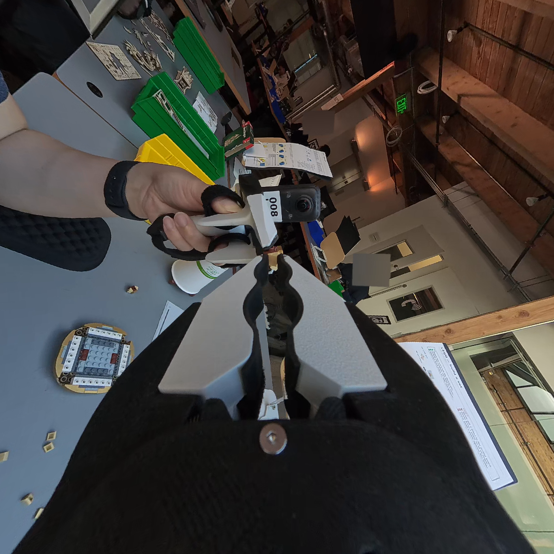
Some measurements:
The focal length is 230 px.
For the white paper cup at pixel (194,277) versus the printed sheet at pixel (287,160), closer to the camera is the white paper cup.
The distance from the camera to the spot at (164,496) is 0.04 meters.
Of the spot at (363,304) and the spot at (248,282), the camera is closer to the spot at (248,282).
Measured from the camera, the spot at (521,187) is 3.42 meters away.
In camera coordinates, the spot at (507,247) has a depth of 3.88 meters.
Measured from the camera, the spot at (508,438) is 2.85 meters away.
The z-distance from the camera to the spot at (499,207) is 3.72 meters.
